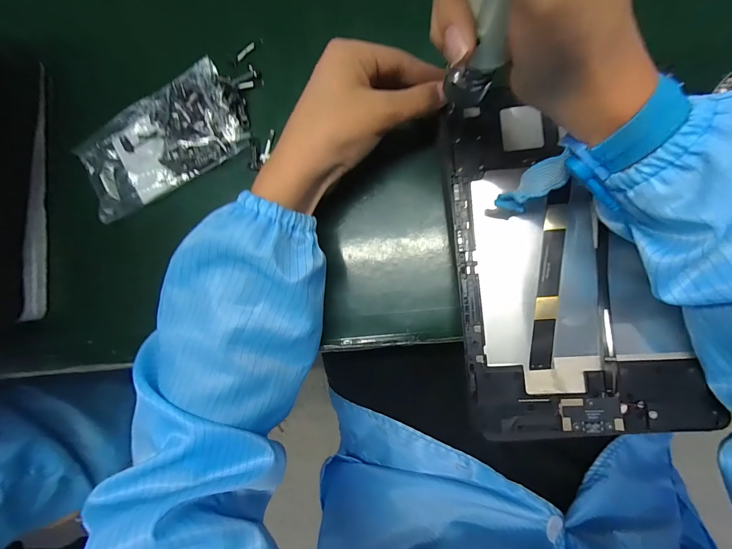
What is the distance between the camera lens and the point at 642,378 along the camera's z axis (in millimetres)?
219

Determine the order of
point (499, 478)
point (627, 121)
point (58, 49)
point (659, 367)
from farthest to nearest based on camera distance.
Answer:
point (58, 49)
point (499, 478)
point (659, 367)
point (627, 121)

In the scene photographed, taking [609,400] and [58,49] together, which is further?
[58,49]

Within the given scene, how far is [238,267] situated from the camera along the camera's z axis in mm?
215

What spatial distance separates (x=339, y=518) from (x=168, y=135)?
0.44m

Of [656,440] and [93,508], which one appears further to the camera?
[656,440]

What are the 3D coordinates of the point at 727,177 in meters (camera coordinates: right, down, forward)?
(0.156, -0.042, 0.146)

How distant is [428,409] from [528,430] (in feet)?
0.74

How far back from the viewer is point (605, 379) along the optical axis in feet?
0.72

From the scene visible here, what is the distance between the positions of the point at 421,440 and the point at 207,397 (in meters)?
0.25

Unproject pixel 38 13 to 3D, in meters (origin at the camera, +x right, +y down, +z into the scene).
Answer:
(-0.380, -0.303, 0.391)

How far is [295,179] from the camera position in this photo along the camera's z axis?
0.21 metres

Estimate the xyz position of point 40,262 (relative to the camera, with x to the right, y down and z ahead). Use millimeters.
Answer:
(-298, -11, 309)

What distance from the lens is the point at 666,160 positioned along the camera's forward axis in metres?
0.16

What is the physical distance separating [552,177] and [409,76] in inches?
4.74

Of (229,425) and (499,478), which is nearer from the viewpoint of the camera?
(229,425)

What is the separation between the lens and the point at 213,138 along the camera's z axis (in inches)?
11.14

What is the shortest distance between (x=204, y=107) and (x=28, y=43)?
28.8 centimetres

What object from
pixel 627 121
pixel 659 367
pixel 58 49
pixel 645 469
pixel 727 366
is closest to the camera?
pixel 627 121

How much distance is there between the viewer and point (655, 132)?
0.15m

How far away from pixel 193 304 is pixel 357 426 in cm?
29.8

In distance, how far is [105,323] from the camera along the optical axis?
1.381ft

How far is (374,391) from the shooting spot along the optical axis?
1.514ft
